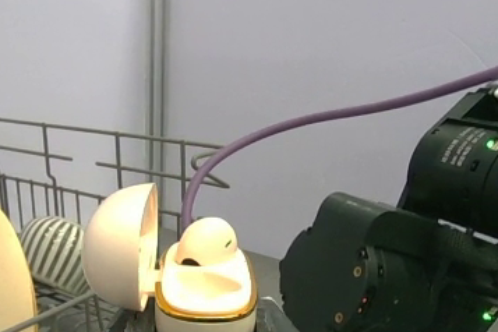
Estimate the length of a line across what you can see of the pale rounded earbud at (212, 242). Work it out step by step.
Real size ≈ 1.4 cm
Edge pixels: (179, 242), (236, 242)
Size in pixels = 236 - 179 = 57 px
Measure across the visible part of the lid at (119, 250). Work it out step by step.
Real size ≈ 2.5 cm
Edge pixels: (116, 305), (123, 189)
Size in pixels = √((123 - 116)² + (305 - 189)²) = 116 px
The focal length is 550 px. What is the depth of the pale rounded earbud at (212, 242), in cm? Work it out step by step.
Depth = focal length × real size / size in pixels = 550 × 1.4 / 57 = 13.5 cm
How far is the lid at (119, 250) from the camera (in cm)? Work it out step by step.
Depth = focal length × real size / size in pixels = 550 × 2.5 / 116 = 11.9 cm
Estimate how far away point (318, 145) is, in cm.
87.1
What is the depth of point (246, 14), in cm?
89.6
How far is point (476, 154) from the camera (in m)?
0.270
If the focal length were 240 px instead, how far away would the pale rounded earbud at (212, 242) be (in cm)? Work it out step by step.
Depth = focal length × real size / size in pixels = 240 × 1.4 / 57 = 5.9 cm
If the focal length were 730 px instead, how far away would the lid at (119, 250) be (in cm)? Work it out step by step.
Depth = focal length × real size / size in pixels = 730 × 2.5 / 116 = 15.7 cm
